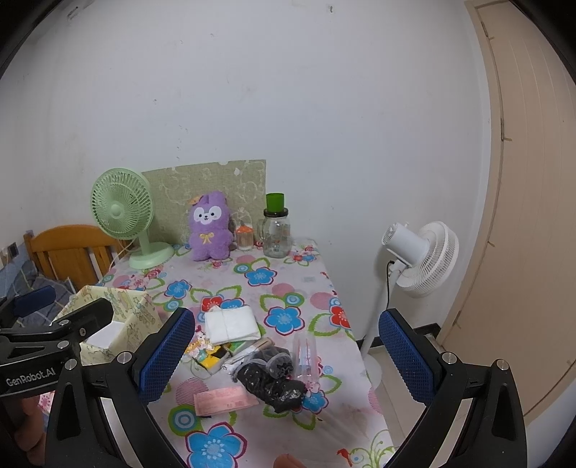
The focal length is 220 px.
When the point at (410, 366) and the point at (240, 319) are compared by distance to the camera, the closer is the point at (410, 366).
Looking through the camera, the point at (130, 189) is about 46 centimeters away.
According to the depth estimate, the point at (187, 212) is 73 centimeters from the camera.
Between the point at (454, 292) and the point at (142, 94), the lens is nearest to the point at (142, 94).
